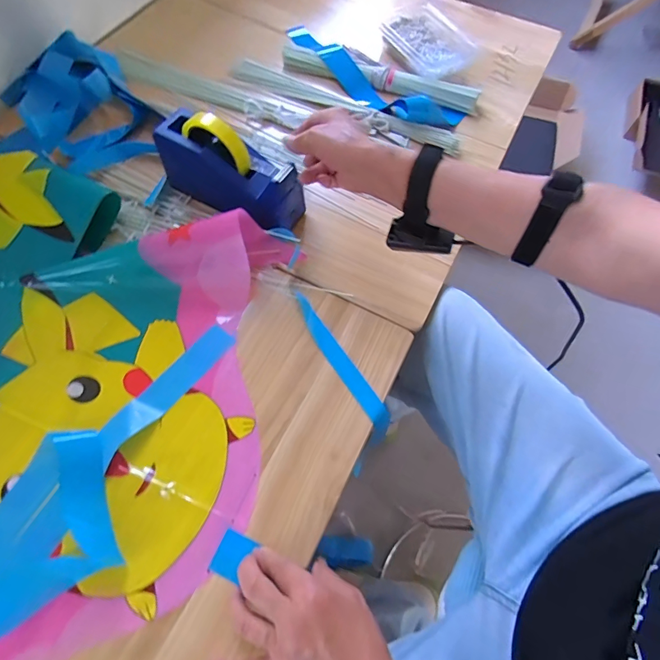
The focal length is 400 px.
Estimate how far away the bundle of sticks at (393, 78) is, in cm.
72.6
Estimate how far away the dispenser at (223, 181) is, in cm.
55.5
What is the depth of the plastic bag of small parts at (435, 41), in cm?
75.5
